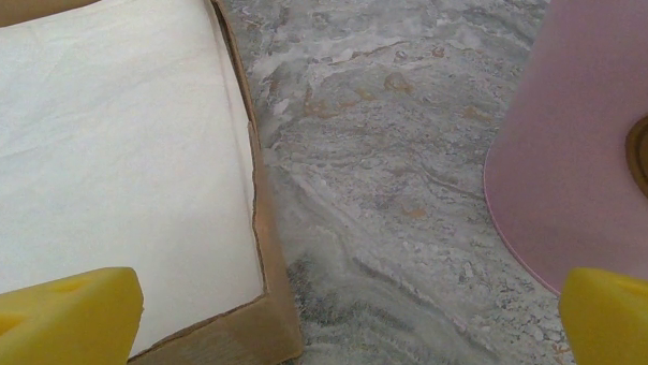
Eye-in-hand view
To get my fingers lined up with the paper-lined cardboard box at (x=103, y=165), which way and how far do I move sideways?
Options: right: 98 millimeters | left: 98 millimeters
left: 98 millimeters
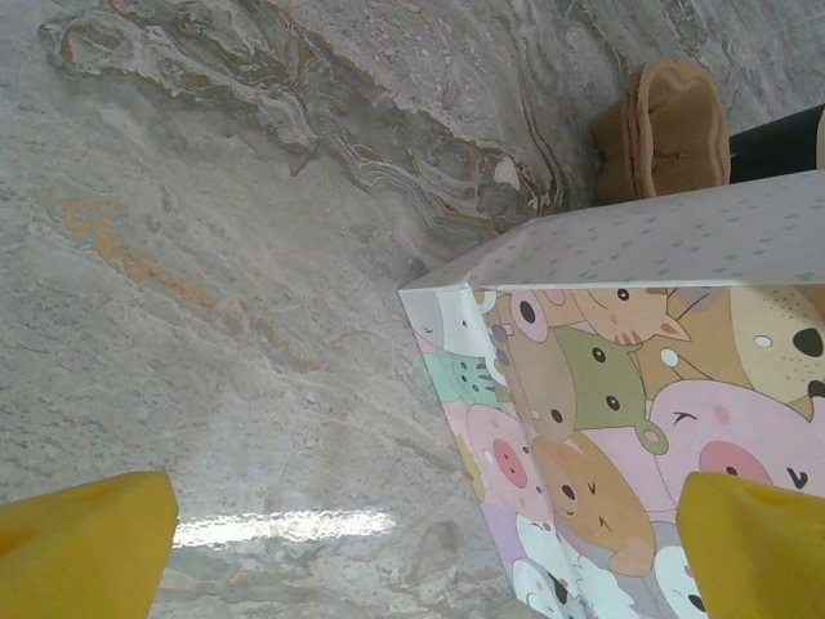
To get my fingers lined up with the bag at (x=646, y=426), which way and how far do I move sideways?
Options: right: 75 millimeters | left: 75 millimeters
right: 75 millimeters
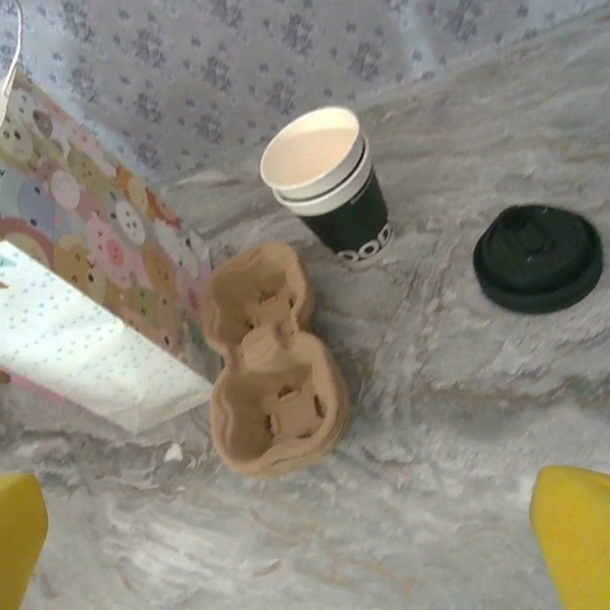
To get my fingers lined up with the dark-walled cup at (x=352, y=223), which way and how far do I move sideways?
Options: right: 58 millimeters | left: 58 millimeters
right: 58 millimeters
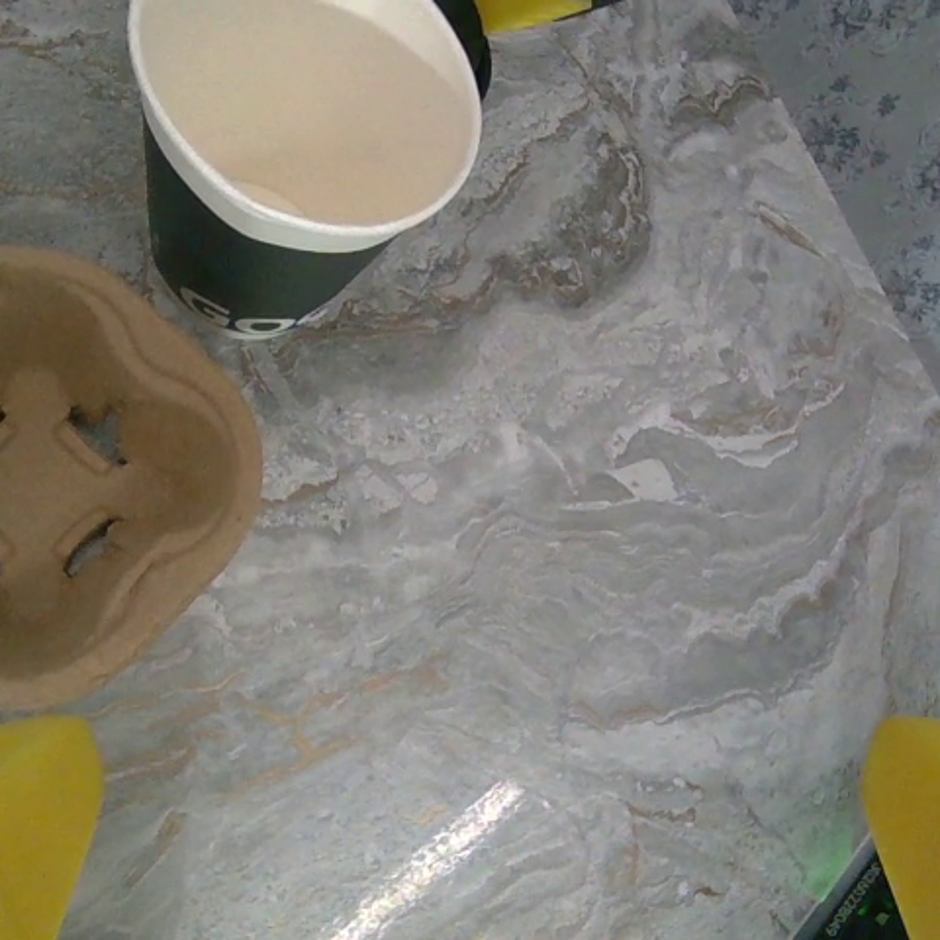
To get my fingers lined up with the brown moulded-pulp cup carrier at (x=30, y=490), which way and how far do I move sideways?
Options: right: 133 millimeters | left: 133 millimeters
left: 133 millimeters
